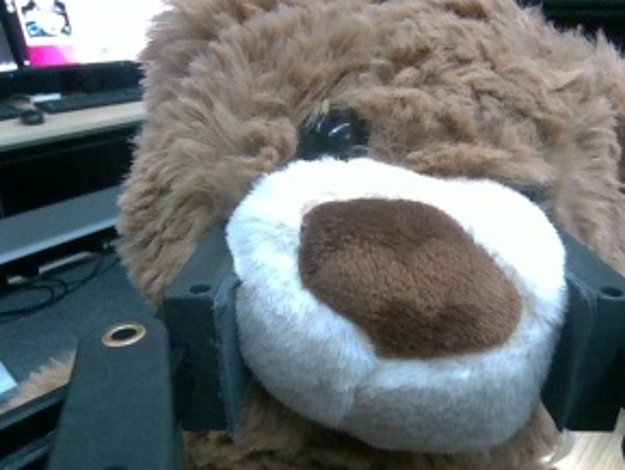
what depth is the bear located at 401,222 at
It's about 3.2 inches away.
Between the spot at pixel 554,395 and the bear located at 401,222, what's the distance?
Straight line: 1.6 inches.
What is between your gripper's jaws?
The white muzzle of a fluffy brown stuffed toy is between them.
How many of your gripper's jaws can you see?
Two jaws are visible, one on each side.
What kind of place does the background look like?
It looks like an indoor room with desks and a screen, such as an office or lab.
